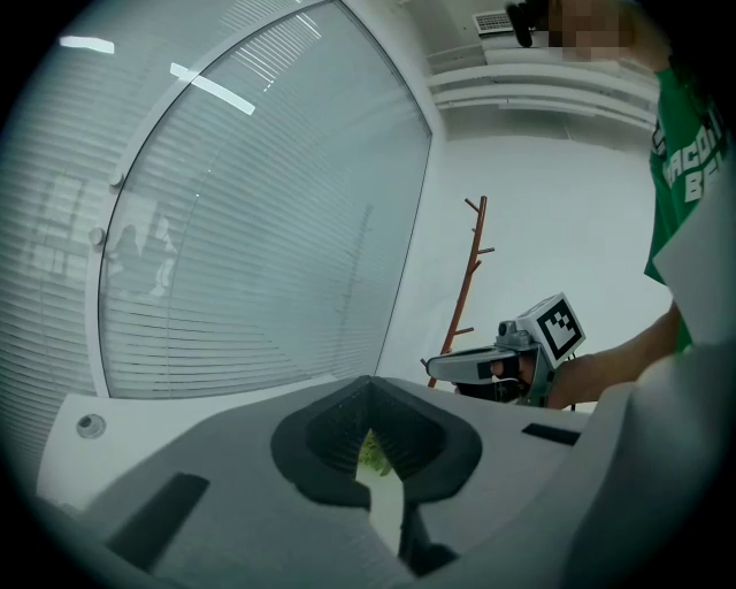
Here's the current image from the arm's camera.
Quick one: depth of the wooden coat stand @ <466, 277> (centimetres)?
Looks like 76.1 cm.
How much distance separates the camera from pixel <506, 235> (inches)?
36.3 in.
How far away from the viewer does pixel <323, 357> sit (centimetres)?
Depth: 63.6 cm.
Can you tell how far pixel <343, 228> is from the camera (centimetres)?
I'd say 59.0 cm.
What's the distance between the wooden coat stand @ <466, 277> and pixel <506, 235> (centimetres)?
Close to 55.2 cm.
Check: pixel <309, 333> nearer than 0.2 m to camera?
nope
